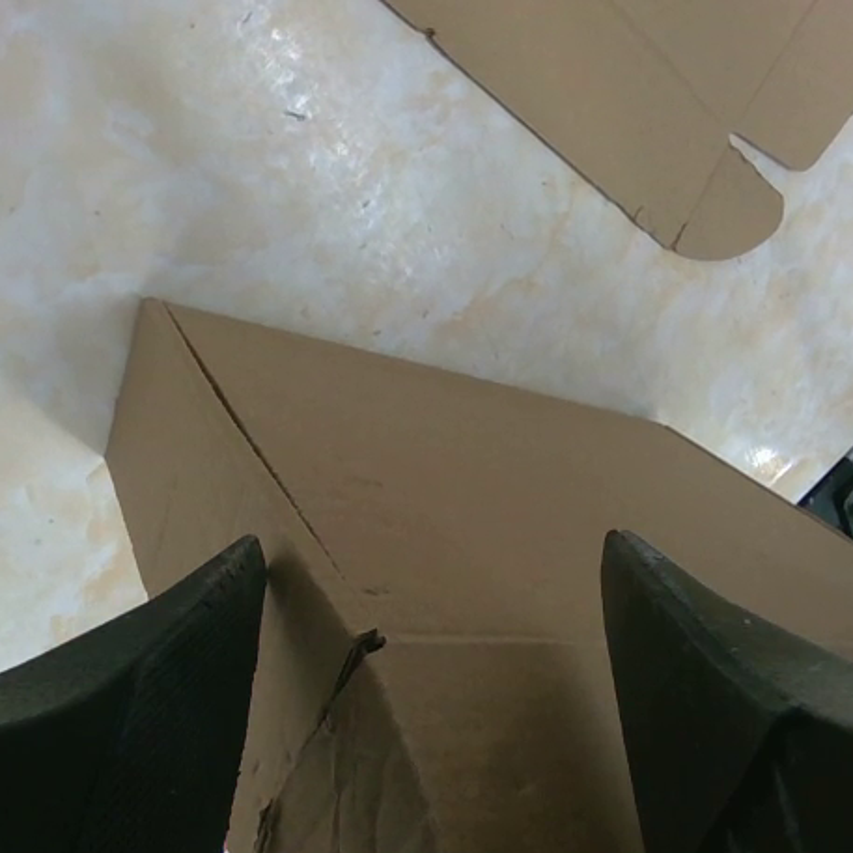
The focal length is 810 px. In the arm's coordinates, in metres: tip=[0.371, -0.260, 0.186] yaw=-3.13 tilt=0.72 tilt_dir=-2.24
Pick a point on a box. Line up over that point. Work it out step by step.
Box: pixel (428, 486)
Where the gripper would land: (374, 500)
Error right in the image ≈ 0.023 m
Error up in the image ≈ -0.007 m
Image right, in the arm's axes = (cos(yaw), sin(yaw)) = (cos(-3.13), sin(-3.13)) = (-1.000, -0.012)
Image up, in the arm's axes = (-sin(yaw), cos(yaw)) = (0.012, -1.000)
Move = error right × image right + error up × image up = 0.023 × (-1.000, -0.012) + (-0.007) × (0.012, -1.000) = (-0.023, 0.007) m
New position = tip + move = (0.371, -0.260) + (-0.023, 0.007) = (0.348, -0.253) m
Distance to move = √((-0.023)² + 0.007²) = 0.024 m
Lined up before the move (within 0.02 m)? 0.024 ≥ 0.02, so no
